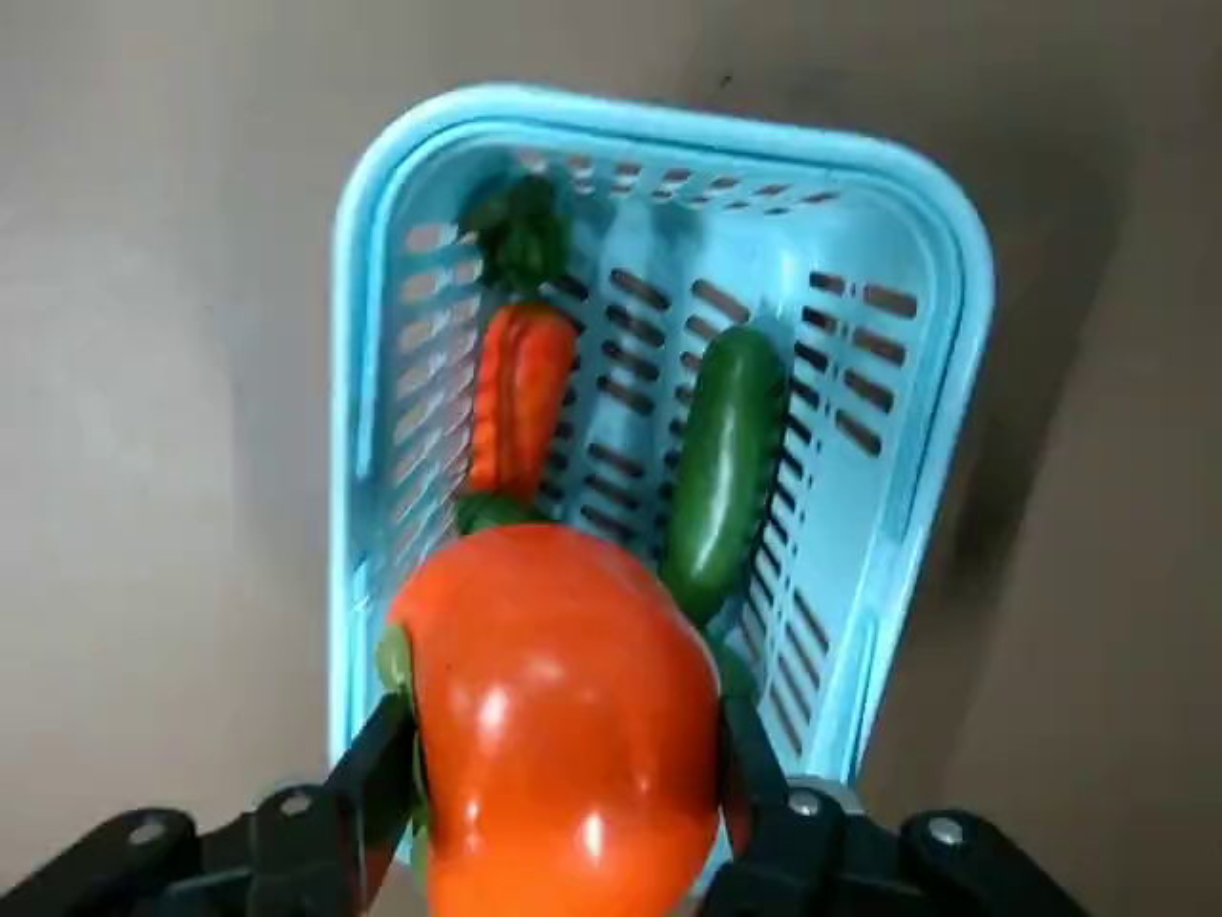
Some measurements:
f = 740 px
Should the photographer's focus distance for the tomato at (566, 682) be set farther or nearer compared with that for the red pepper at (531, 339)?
nearer
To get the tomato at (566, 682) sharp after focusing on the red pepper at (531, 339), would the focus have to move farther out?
no
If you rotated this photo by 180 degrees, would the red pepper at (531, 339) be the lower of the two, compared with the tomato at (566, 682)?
yes
